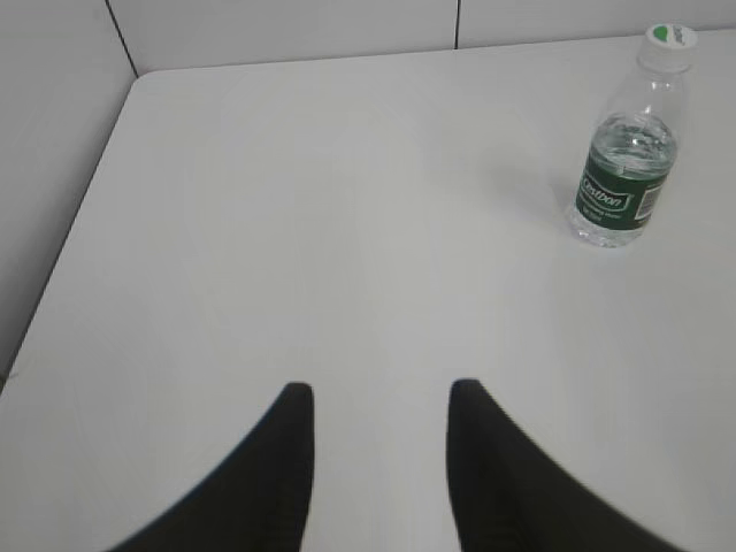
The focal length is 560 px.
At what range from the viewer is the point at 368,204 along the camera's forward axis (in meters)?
0.515

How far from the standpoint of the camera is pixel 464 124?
59.0cm

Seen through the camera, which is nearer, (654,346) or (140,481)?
(140,481)

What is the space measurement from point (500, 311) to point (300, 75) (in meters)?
0.399

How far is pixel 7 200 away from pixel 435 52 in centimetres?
48.3

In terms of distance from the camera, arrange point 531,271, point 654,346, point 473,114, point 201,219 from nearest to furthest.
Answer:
point 654,346, point 531,271, point 201,219, point 473,114

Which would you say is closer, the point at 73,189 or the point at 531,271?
the point at 531,271

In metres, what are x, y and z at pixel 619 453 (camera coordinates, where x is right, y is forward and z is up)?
(0.154, 0.350, -0.121)

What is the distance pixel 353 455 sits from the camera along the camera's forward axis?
1.171 ft

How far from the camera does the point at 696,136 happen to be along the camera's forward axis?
55.7cm

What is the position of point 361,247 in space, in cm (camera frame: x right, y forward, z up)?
(-0.5, 48.0, 0.8)

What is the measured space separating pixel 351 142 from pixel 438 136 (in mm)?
90

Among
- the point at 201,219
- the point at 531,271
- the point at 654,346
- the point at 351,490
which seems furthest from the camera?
the point at 201,219

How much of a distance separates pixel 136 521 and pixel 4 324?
0.217m

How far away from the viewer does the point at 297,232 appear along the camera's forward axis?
1.625 ft

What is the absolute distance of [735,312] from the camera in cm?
41.7

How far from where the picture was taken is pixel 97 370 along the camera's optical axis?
1.348 feet

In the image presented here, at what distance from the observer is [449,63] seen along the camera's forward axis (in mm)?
673

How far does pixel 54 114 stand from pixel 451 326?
1.360ft

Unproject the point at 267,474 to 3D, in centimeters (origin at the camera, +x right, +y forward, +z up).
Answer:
(-1.5, 8.2, -3.1)

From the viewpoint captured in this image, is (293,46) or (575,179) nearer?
(575,179)

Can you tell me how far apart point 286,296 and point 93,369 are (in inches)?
5.80

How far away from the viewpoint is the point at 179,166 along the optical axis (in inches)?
22.38
